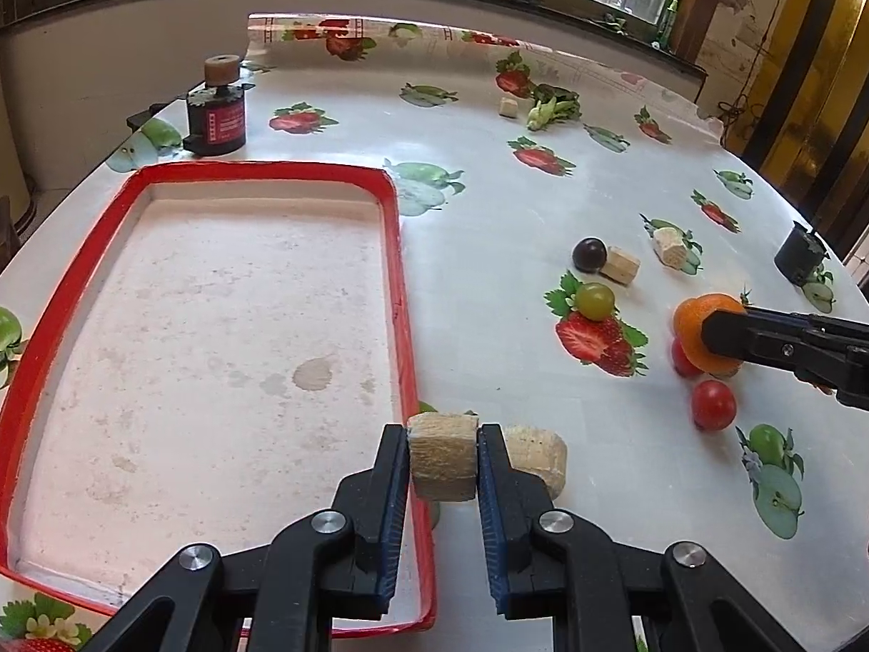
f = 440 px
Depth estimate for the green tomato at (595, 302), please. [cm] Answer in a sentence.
Along the camera's viewing axis, the green tomato at (595, 302) is 28.2 centimeters out.
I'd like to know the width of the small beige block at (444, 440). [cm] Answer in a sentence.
The width of the small beige block at (444, 440) is 1.7 centimeters.
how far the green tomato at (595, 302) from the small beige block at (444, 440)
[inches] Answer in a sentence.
The vector from the green tomato at (595, 302) to the small beige block at (444, 440) has a length of 8.1 inches.
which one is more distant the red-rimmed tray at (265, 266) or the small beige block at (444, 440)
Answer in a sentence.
Of the red-rimmed tray at (265, 266) and the small beige block at (444, 440), the camera is farther from the red-rimmed tray.
